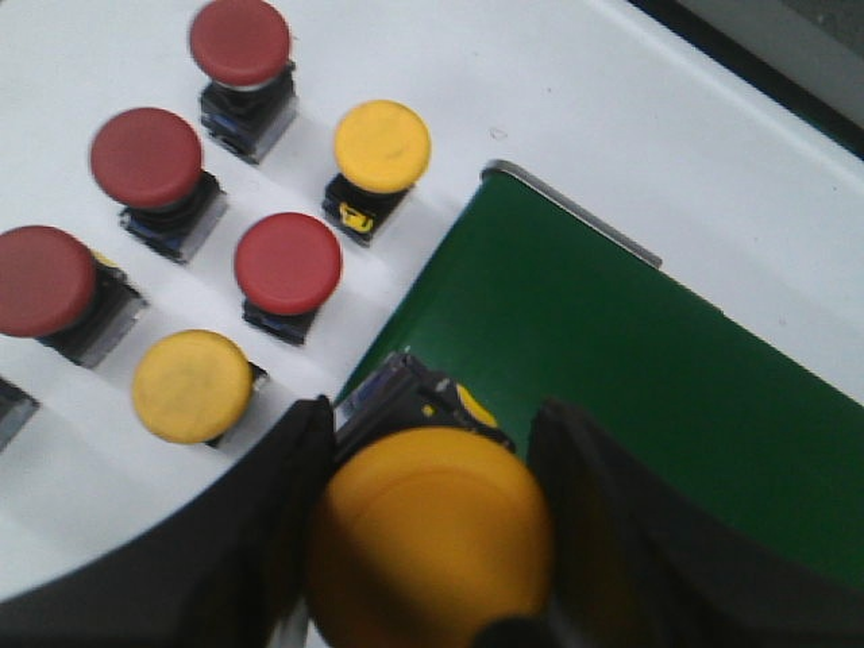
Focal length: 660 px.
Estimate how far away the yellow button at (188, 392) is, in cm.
21.3
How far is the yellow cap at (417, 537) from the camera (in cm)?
10.1
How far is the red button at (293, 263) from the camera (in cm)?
23.3
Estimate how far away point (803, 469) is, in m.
0.26
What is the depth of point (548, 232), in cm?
26.3
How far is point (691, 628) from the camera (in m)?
0.07
